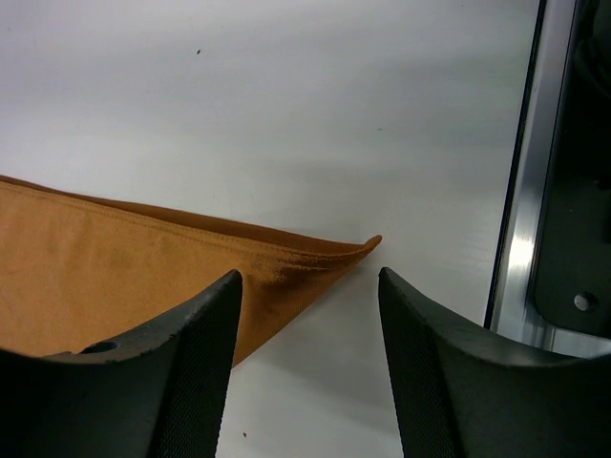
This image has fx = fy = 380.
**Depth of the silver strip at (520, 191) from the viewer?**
140mm.

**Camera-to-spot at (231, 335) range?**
129mm.

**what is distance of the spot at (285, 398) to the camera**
170mm.

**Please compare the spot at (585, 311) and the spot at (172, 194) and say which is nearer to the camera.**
The spot at (585, 311).

